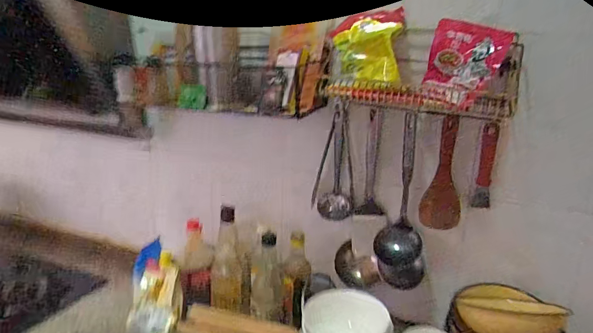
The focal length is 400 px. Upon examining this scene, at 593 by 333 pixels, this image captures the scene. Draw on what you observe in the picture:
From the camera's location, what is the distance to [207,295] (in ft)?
3.326

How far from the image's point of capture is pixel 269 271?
3.059 ft

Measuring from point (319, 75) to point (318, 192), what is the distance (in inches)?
10.79

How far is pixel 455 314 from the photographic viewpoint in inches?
31.59

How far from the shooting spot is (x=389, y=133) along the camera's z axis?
870mm

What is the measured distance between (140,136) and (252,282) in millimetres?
559

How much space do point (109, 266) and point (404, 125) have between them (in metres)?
0.991

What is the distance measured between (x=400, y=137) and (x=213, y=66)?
1.386 ft

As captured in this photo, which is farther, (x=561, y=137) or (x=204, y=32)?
(x=204, y=32)

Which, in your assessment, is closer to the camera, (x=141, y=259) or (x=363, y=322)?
(x=363, y=322)

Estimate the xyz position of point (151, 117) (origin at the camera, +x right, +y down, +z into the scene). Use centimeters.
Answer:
(-42.4, -14.2, 117.8)

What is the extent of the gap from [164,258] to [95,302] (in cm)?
27.0

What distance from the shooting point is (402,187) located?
0.877 m

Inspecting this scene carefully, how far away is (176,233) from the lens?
124.4cm

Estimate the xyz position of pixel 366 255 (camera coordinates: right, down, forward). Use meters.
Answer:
(0.163, 0.206, 0.933)

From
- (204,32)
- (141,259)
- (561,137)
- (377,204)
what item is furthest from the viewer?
(141,259)

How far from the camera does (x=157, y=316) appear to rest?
0.938 m

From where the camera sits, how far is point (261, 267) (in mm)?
941

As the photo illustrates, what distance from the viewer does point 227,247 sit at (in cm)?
96.0

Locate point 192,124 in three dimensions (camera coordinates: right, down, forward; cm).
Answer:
(-29.4, -11.8, 113.6)

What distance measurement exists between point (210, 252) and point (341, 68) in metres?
0.557

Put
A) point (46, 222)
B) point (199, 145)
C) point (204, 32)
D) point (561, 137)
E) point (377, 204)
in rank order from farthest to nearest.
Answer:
point (46, 222) > point (199, 145) > point (377, 204) > point (204, 32) > point (561, 137)
